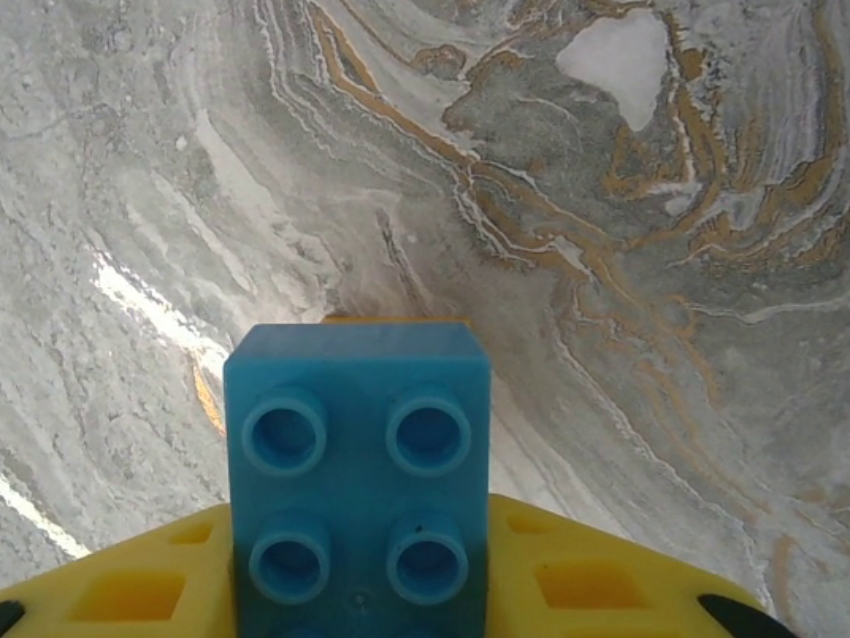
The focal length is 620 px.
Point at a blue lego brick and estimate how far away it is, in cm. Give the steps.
Pixel: (357, 422)
Edges: (232, 499), (487, 499)
Span in pixels = 487 − 232 = 255 px
Physical span ≈ 3.1 cm
Depth = focal length × physical span ÷ span in pixels = 620 × 3.1 ÷ 255 = 7.5 cm
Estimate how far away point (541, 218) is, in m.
0.125
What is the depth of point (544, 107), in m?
0.120
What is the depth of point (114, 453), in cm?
15.2
